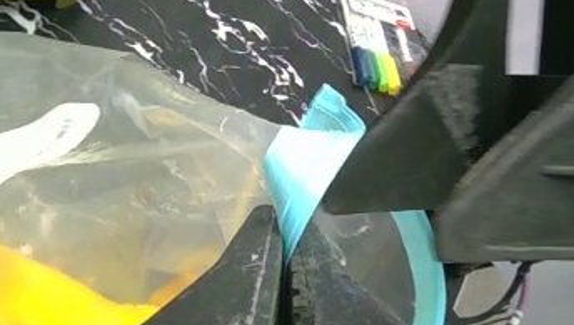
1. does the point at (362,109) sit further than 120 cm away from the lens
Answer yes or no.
No
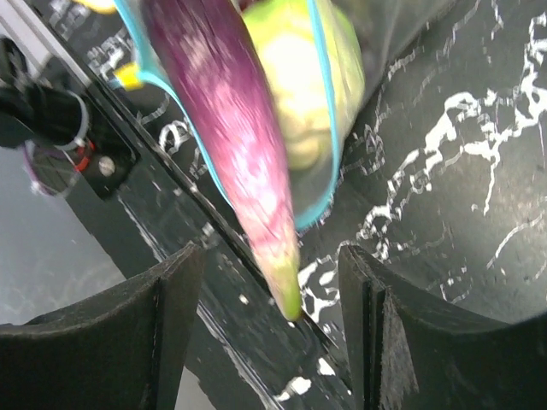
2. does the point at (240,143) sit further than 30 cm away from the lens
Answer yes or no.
No
